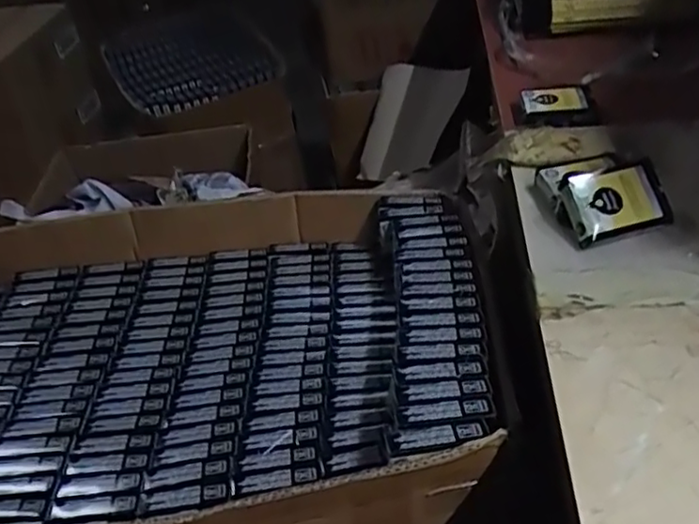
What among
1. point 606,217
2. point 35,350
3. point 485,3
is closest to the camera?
point 606,217

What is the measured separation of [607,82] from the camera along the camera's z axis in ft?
2.41

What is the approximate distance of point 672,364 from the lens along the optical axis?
16.41 inches

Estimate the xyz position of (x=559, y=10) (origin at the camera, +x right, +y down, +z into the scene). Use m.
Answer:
(0.261, -0.312, 0.799)

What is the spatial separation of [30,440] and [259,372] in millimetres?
207

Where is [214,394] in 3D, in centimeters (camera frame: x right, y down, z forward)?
(-12.4, 12.2, 59.2)

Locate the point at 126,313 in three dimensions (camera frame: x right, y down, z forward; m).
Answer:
(-0.240, 0.055, 0.691)

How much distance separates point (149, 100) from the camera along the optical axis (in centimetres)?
160.6

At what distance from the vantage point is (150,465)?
0.53m

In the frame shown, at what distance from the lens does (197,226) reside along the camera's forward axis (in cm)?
74.4

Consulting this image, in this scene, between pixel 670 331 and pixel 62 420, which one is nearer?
pixel 670 331

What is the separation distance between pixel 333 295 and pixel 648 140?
0.35m

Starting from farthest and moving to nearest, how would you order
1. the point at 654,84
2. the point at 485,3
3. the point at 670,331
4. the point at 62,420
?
the point at 485,3, the point at 654,84, the point at 62,420, the point at 670,331

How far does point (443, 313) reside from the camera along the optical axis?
1.846ft

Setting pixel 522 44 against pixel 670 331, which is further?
pixel 522 44

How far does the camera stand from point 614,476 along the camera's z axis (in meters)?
0.36

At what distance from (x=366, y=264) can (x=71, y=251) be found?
349 mm

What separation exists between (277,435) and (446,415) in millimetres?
156

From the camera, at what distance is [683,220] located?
1.686ft

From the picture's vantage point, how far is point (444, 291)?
58.7 centimetres

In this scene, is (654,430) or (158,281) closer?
(654,430)

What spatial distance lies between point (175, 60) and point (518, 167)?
1.48 m

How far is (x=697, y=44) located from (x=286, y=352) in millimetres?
590
